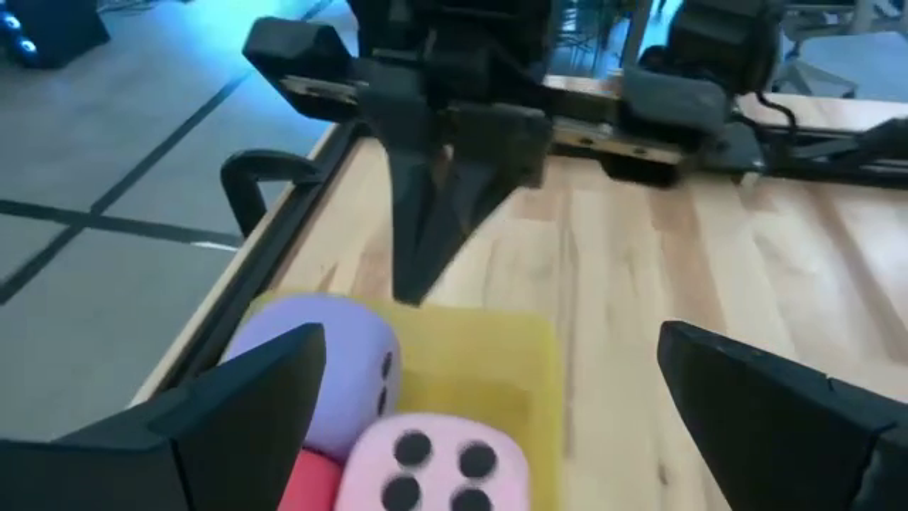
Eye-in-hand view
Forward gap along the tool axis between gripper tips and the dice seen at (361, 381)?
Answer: 0.108 meters
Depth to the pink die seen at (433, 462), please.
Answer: 0.199 meters
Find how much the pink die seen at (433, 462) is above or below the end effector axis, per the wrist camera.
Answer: 0.095 meters down
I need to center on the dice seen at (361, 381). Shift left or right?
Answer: left
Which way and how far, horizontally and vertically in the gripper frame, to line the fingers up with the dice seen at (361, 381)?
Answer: 0.061 meters left / 0.086 meters down
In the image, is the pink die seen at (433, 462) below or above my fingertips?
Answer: below
